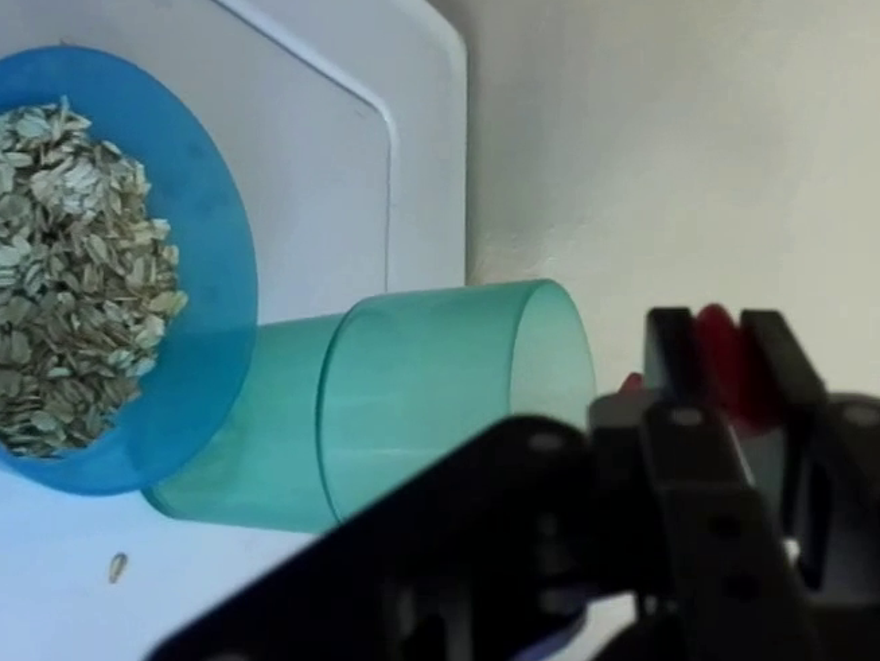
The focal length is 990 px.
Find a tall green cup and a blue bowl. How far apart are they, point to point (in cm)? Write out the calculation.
Tall green cup: pixel (384, 380), depth ≈ 28.0 cm
Blue bowl: pixel (163, 427), depth ≈ 29.3 cm
Difference in the image plane ≈ 6.9 cm
Depth difference = 29.3 - 28.0 = 1.3 cm
Straight-line distance = sqrt(difference in the image plane^2 + depth difference^2) = sqrt(6.9^2 + 1.3^2) = 7.0 cm
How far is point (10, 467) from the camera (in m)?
0.230
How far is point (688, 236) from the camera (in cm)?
60.8
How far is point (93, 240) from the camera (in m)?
0.300
